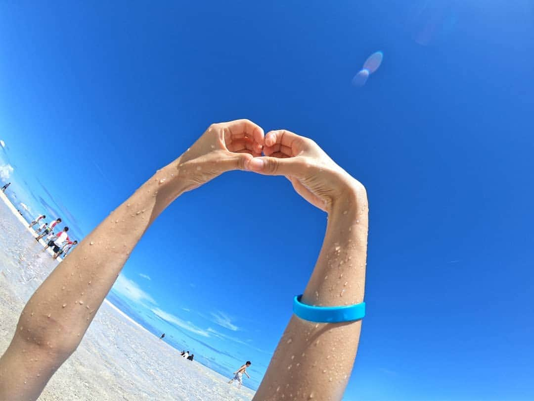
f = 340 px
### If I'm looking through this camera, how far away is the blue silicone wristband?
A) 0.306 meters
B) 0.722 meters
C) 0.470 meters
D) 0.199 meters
A

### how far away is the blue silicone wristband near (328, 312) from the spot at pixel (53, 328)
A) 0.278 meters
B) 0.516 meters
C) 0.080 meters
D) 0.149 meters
A

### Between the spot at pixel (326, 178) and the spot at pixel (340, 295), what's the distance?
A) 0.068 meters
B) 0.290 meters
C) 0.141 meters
C

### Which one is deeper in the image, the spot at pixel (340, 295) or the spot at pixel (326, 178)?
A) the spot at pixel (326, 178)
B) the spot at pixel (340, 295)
A

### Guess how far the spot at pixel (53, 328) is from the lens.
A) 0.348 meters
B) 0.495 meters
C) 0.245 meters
A

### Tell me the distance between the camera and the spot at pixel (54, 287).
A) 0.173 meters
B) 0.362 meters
B

